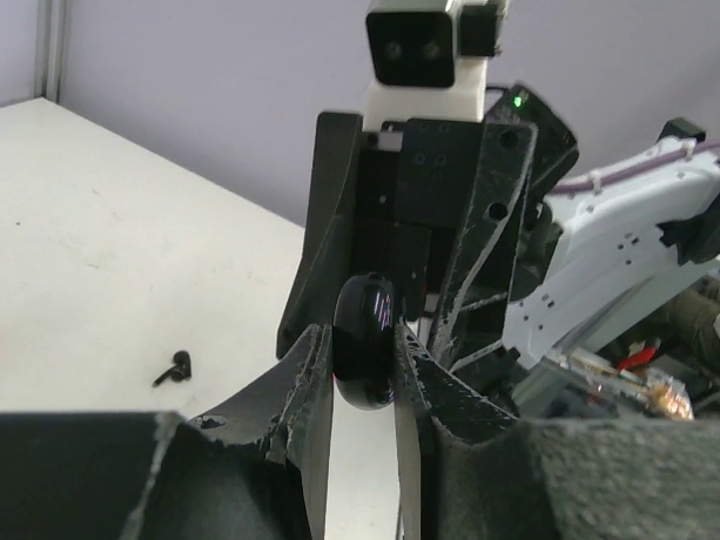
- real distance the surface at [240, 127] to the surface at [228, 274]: 28.3 centimetres
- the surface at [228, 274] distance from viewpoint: 62.0 centimetres
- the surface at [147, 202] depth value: 66.0 centimetres
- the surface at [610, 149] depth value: 69.1 centimetres
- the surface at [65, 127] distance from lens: 71.1 centimetres
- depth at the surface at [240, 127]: 76.5 centimetres
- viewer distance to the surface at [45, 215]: 55.6 centimetres
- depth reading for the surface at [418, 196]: 22.2 centimetres
